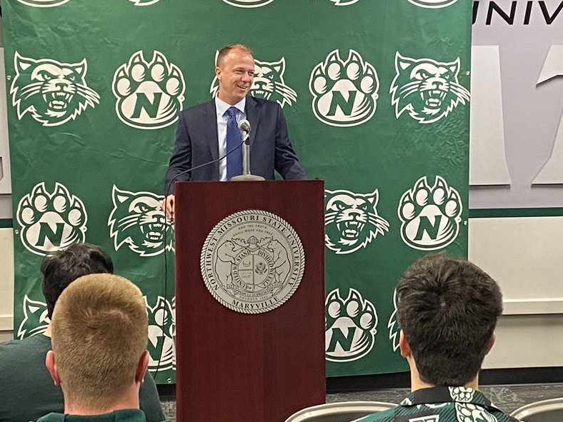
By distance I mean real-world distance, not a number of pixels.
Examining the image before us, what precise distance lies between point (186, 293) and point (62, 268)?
1.03 metres

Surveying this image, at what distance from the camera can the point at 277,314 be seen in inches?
154

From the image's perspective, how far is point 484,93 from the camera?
18.0ft

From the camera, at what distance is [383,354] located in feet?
17.8

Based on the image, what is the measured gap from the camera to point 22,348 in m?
2.64

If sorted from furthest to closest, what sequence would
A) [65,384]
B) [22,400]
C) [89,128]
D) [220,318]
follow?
[89,128], [220,318], [22,400], [65,384]

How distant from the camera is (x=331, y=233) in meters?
5.36

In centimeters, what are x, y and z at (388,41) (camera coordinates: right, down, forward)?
(59, -93, 529)

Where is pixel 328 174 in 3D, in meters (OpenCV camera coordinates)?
(0.26, -0.20, 5.35)

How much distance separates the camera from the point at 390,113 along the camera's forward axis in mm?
5320

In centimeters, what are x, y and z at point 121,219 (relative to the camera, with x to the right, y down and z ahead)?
(-86, 5, 526)

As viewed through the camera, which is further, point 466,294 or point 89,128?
point 89,128

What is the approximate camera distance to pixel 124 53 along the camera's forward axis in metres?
5.20

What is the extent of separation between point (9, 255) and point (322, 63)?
78.7 inches

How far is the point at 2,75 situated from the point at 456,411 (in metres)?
4.22

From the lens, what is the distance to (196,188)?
385 cm

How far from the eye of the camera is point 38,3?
5.10m

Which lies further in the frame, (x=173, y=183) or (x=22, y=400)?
(x=173, y=183)

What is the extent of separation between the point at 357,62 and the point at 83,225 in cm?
172

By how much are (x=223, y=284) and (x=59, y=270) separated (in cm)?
108

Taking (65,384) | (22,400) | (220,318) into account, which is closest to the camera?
(65,384)

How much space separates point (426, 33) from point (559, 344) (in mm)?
1989

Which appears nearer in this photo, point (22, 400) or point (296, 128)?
point (22, 400)
